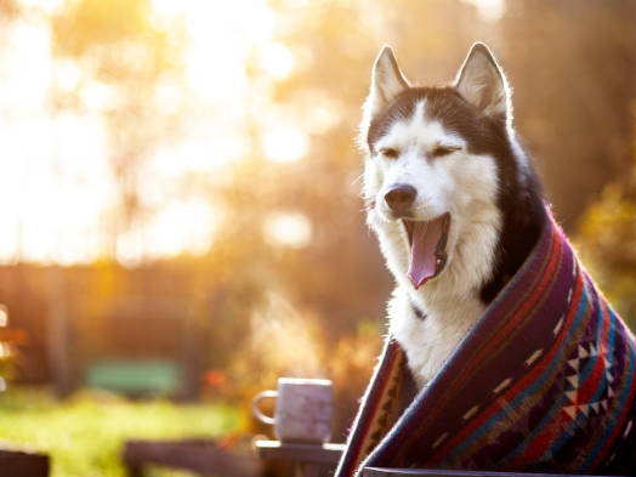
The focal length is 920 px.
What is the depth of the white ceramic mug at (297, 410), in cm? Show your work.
Opposite edges: (252, 409), (333, 409)
True size ~ 30.2 cm
Apparent size = 333 - 252 = 81 px
Depth = focal length * true size / apparent size = 920 * 30.2 / 81 = 343.0 cm
